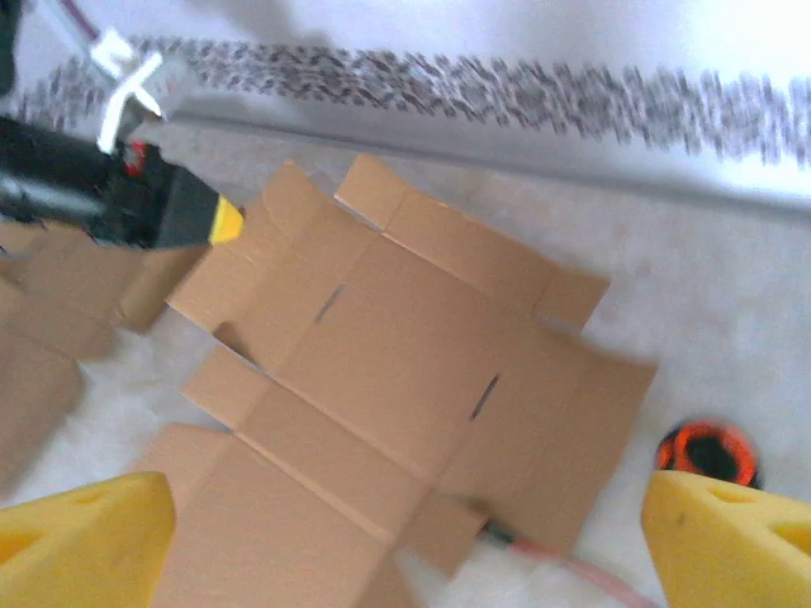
Relative to the round black-and-orange tape measure, is the camera's pointing error a rightward one? -> no
From the camera's view, to sweep the round black-and-orange tape measure away from the gripper, do you sweep to the right? -> yes
